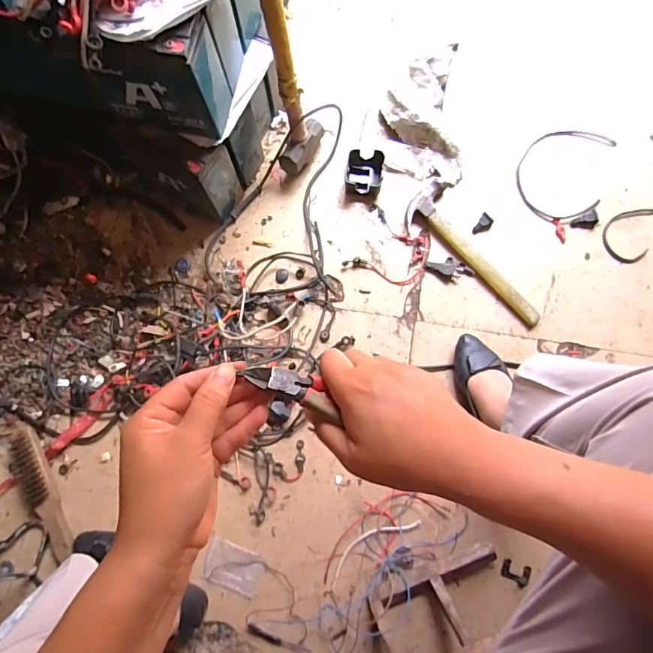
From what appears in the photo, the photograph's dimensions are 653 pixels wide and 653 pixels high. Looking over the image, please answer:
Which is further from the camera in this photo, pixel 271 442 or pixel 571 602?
pixel 271 442

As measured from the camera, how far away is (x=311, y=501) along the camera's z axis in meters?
0.75

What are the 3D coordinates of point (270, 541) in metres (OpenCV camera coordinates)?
(-0.093, 0.358, 0.740)

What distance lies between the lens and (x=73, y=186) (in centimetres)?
87.5

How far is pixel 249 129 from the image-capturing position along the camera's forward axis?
78.3 cm

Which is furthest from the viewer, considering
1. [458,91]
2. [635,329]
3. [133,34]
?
[458,91]

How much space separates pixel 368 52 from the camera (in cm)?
94.1

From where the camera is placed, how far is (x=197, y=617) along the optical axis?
28.07 inches

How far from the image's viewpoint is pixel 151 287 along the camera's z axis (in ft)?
2.75

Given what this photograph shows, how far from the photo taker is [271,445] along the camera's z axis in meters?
0.76

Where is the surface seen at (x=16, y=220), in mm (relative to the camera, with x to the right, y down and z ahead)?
(-601, -206, 860)

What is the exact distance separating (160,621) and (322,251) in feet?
2.19

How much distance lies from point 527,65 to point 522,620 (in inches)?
40.34

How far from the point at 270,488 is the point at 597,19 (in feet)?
3.96

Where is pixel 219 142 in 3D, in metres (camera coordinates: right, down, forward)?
(-0.171, -0.294, 0.712)

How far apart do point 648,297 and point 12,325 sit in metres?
1.18

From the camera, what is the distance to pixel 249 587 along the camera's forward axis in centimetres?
72.4

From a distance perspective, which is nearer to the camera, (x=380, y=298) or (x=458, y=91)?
(x=380, y=298)

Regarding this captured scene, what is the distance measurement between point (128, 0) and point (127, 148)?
0.24m

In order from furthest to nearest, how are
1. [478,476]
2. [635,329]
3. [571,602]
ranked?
[635,329], [571,602], [478,476]

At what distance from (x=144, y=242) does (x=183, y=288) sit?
12.6cm

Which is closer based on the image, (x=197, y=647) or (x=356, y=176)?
(x=197, y=647)

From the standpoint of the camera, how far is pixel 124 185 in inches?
35.14
